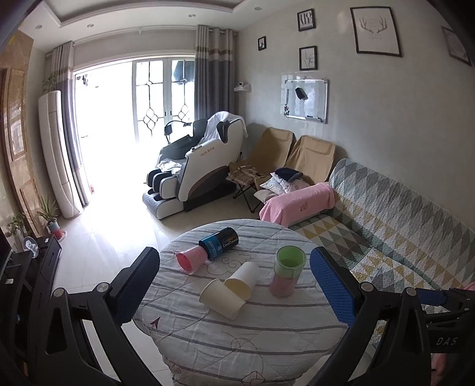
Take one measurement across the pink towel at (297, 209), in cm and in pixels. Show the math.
Real size ~ 21.7 cm
Edge pixels: (292, 191), (301, 221)
Size in the image = sqrt((301 - 292)**2 + (221 - 191)**2) = 31 px
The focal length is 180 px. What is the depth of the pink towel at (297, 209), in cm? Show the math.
Distance = focal length * real size / size in the image = 180 * 21.7 / 31 = 126.0 cm
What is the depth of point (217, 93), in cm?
248.2
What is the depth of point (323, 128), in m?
1.498
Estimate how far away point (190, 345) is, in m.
0.277
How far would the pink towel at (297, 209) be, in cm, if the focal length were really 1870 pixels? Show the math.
Distance = focal length * real size / size in the image = 1870 * 21.7 / 31 = 1309.0 cm
